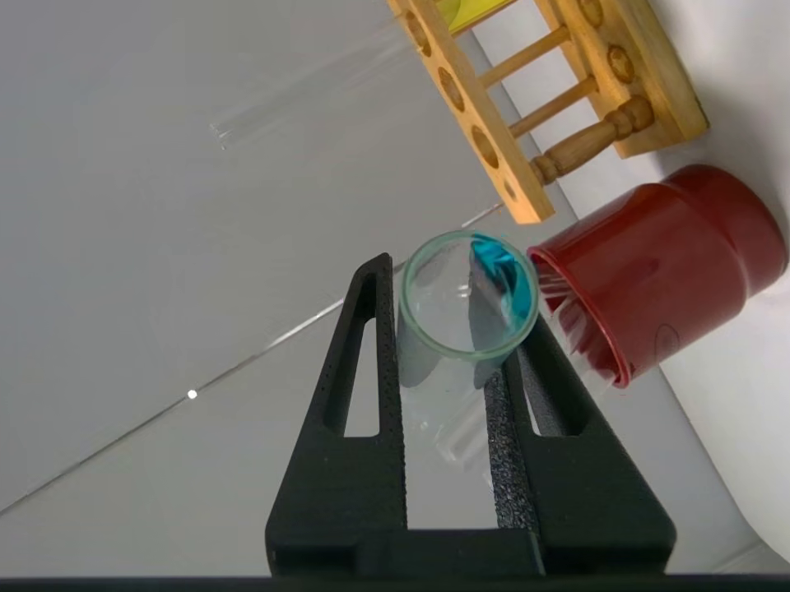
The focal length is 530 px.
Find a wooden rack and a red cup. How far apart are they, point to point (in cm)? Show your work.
Wooden rack: at (606, 31), depth ≈ 24.3 cm
Red cup: at (653, 270), depth ≈ 23.1 cm
Difference across the image ≈ 11.2 cm
Depth difference = 24.3 - 23.1 = 1.2 cm
Distance = √(difference across the image² + depth difference²) = √(11.2² + 1.2²) = 11.3 cm
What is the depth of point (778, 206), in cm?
22.6
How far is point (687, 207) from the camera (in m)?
0.237
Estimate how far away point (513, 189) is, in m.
0.246
